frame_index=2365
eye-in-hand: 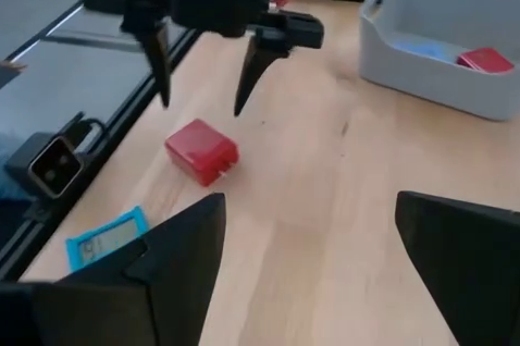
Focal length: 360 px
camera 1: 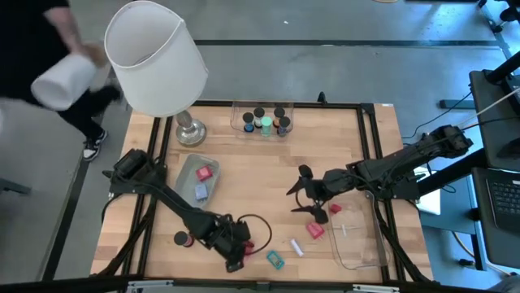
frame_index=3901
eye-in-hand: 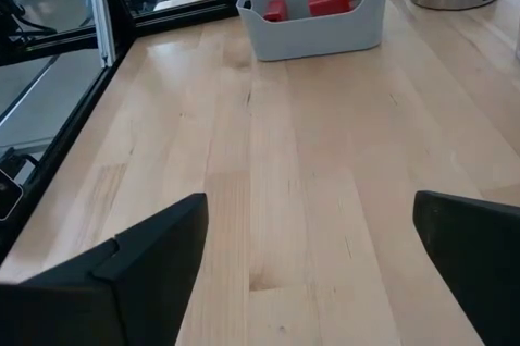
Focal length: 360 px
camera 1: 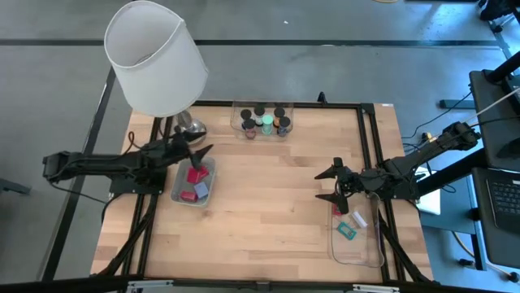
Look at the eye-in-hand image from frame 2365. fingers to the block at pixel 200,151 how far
240 millimeters.

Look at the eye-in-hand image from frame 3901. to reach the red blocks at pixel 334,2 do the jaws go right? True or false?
True.

